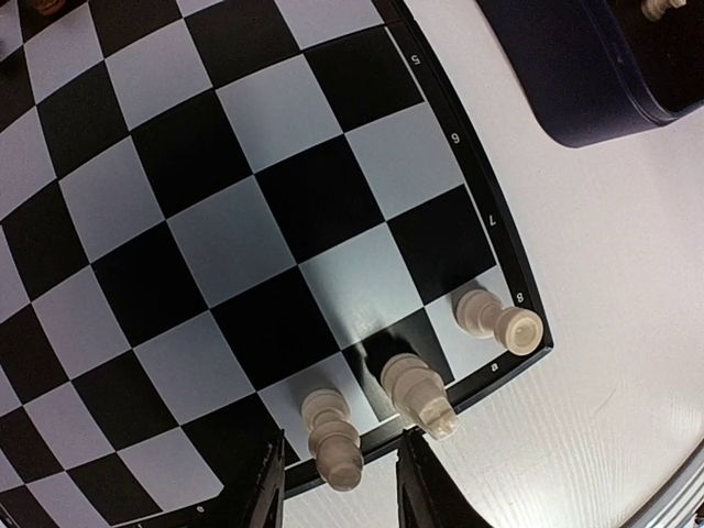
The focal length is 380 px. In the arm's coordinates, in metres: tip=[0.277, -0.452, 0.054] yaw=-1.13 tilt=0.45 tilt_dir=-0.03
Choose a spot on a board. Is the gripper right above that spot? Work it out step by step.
Board: pixel (253, 206)
Going straight down, the gripper lands at: (341, 451)
Offset right in the image ≈ -0.021 m
Offset up in the image ≈ 0.068 m
Image right, in the arm's axes = (cos(yaw), sin(yaw)) = (cos(-1.13), sin(-1.13)) = (0.427, -0.904)
Image up, in the arm's axes = (-sin(yaw), cos(yaw)) = (0.904, 0.427)
Move = offset right · image right + offset up · image up = -0.021 · (0.427, -0.904) + 0.068 · (0.904, 0.427) = (0.053, 0.048) m
New position = tip + move = (0.277, -0.452) + (0.053, 0.048) = (0.330, -0.404) m
Distance to move = √(0.053² + 0.048²) = 0.072 m
Lined up (within 0.02 m)? 0.072 ≥ 0.02, so no
